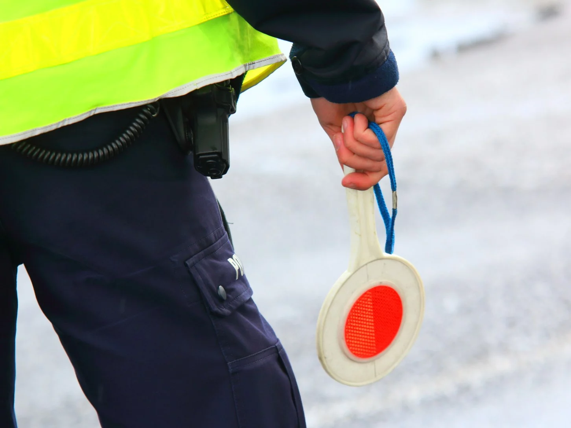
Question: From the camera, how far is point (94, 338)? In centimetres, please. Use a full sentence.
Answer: Relative to the camera, point (94, 338) sits at a depth of 112.2 centimetres.

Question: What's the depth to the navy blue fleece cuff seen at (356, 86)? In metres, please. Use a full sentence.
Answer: The distance from the camera to the navy blue fleece cuff seen at (356, 86) is 1.161 metres.

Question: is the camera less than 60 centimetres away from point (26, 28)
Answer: No

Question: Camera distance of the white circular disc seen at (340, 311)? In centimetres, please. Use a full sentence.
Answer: Seen from the camera, the white circular disc seen at (340, 311) lies at a depth of 128.7 centimetres.

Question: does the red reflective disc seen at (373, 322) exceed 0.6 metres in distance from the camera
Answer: Yes

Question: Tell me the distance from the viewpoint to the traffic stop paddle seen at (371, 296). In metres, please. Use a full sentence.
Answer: From where the picture was taken, the traffic stop paddle seen at (371, 296) is about 1.315 metres away.

